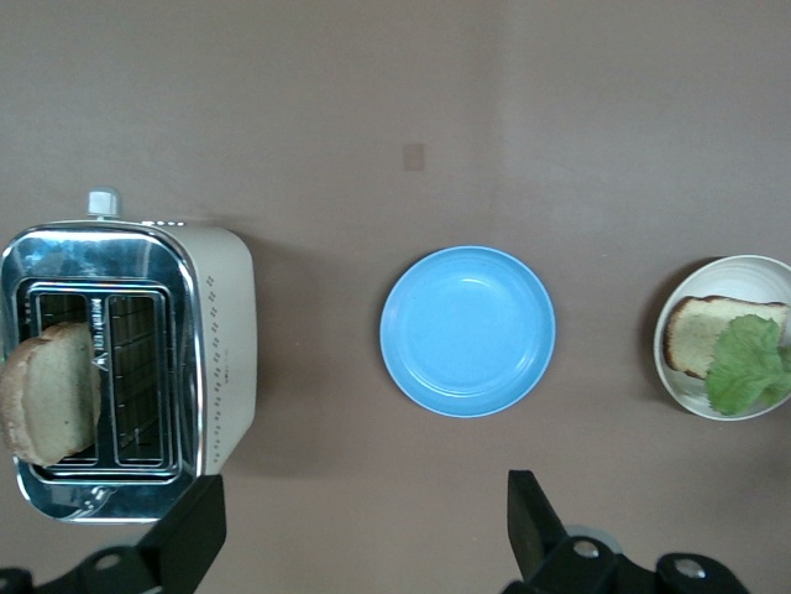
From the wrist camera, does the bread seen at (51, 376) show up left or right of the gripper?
I'm going with left.

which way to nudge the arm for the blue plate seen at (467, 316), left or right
right

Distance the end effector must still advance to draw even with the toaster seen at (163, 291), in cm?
The toaster seen at (163, 291) is 20.7 centimetres ahead.

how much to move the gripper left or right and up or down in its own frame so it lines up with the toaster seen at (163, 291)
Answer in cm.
Move 17.1 centimetres to the left and 5.3 centimetres up.

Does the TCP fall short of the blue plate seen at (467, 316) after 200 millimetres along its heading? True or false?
true

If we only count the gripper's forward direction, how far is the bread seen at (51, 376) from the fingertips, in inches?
Close to 7.5 inches.

